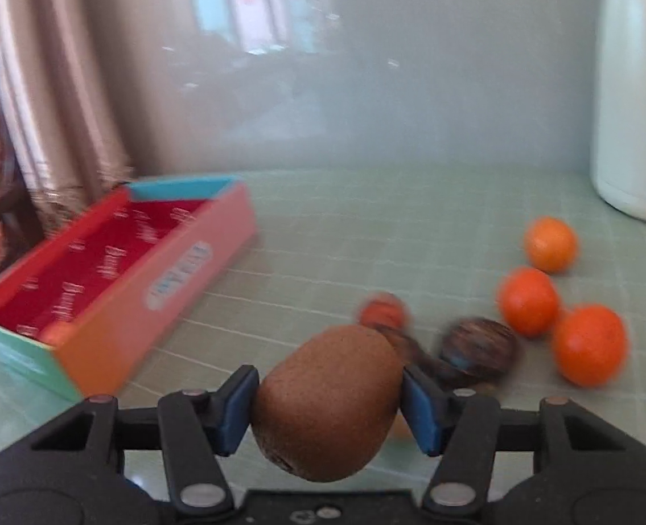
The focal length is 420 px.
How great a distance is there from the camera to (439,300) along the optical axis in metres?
0.279

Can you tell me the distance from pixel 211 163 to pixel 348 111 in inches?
10.39

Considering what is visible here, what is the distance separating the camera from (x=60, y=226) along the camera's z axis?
2.261 feet

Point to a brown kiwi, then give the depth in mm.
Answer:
(328, 402), 107 mm

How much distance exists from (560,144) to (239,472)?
1.494 feet

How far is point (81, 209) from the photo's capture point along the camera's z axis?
0.688 metres

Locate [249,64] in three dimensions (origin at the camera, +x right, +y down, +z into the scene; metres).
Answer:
(-0.105, -0.280, 0.549)

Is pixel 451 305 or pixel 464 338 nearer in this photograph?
pixel 464 338

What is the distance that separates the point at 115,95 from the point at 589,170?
758 millimetres

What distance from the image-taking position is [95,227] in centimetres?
41.0

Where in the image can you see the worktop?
(396, 229)

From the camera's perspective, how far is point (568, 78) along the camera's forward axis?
14.86 inches

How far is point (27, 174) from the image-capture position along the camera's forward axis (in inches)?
25.64

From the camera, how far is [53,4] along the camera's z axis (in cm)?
52.8

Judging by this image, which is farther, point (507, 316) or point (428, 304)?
point (428, 304)

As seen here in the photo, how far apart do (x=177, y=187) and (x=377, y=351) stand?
0.360 meters

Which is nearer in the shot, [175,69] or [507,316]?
[507,316]

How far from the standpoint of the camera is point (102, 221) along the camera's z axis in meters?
0.416

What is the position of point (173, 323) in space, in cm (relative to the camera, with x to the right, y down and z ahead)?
(-11.2, 4.5, 30.4)
